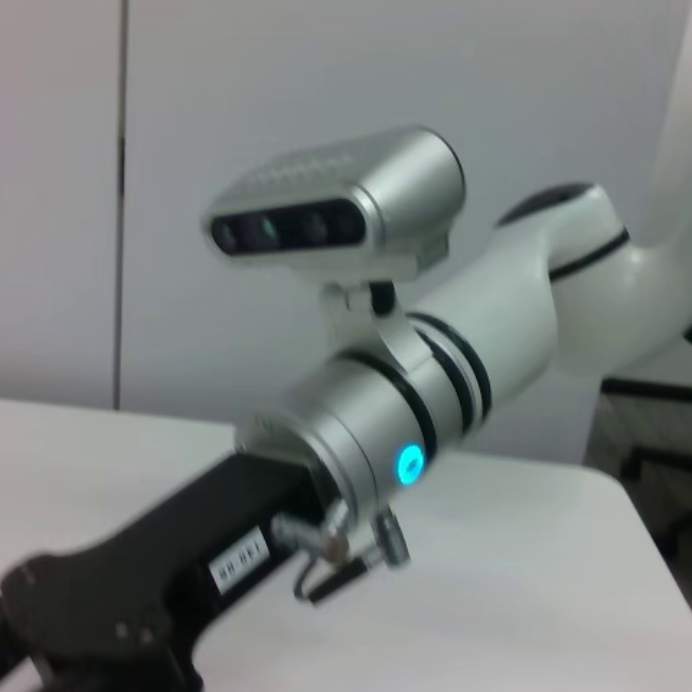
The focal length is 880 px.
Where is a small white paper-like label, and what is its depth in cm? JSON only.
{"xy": [247, 554], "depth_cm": 29.4}
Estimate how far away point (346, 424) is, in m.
0.31
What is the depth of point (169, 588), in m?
0.28
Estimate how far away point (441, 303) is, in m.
0.35
